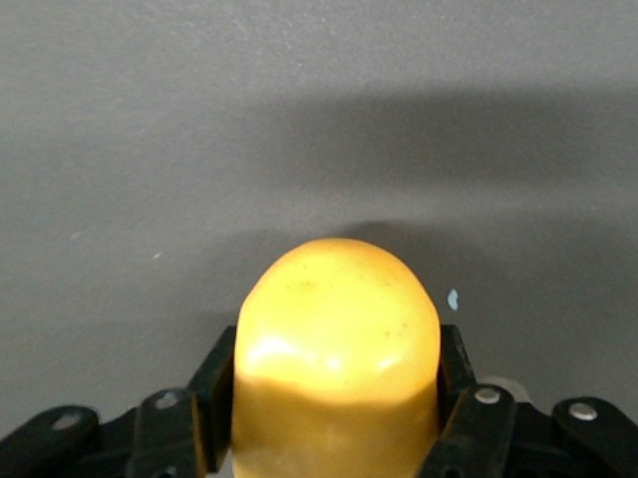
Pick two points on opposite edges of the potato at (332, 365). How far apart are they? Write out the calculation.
Actual size ~ 5.0 cm
Opposite edges: (235, 365), (438, 365)
Size in the image = 438 - 235 = 203 px
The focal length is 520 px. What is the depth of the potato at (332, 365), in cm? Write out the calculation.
Depth = focal length * actual size / size in the image = 520 * 5.0 / 203 = 12.8 cm
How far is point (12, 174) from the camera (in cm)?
16.2
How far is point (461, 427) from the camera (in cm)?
10.1
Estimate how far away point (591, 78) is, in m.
0.154
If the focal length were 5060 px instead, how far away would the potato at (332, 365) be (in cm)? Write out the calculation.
Depth = focal length * actual size / size in the image = 5060 * 5.0 / 203 = 124.6 cm
